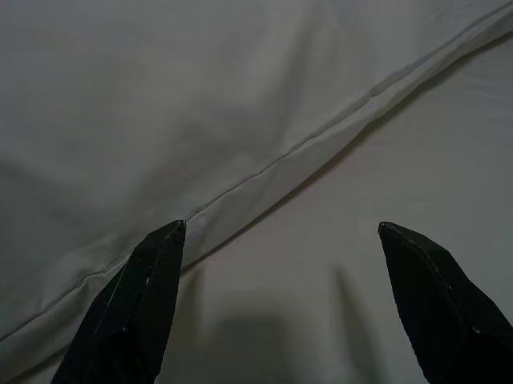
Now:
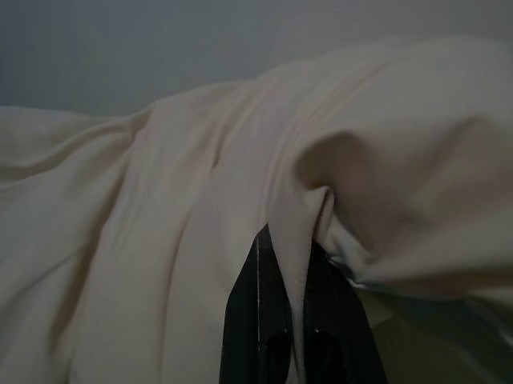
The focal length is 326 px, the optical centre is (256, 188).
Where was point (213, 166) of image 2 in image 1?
out of view
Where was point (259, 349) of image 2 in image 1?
on the gripper
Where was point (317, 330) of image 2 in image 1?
on the gripper
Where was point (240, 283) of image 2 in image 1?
on the gripper
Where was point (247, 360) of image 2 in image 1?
on the gripper
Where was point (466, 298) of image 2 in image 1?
on the gripper
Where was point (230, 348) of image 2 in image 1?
on the gripper
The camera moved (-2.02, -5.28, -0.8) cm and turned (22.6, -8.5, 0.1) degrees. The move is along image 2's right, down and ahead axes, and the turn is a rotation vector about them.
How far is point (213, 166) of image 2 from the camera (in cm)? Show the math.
In image 1: out of view, so can't triangulate
Estimated depth ≈ 17.9 cm
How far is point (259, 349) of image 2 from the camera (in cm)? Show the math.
In image 1: it moves with the camera, so can't triangulate
Estimated depth ≈ 6.4 cm
